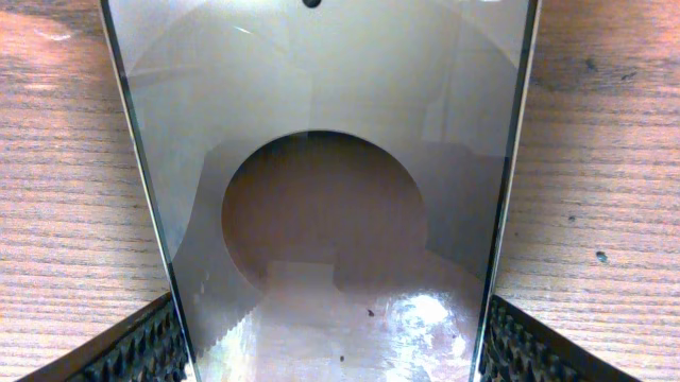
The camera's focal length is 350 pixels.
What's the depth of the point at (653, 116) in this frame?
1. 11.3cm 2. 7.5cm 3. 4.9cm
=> 2.
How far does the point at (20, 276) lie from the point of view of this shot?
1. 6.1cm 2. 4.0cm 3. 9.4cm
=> 3.
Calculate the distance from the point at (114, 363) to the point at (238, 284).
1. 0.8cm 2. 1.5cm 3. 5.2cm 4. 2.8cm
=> 4.
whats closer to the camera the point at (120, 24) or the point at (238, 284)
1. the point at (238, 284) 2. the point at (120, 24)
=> 2.
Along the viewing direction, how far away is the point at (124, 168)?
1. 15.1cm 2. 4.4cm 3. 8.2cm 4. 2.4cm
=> 3.
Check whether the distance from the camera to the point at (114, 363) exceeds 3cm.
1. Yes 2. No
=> 1.
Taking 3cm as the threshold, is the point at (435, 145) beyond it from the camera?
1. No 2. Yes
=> 2.
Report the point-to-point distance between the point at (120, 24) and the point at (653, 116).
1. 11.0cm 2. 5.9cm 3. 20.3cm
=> 1.
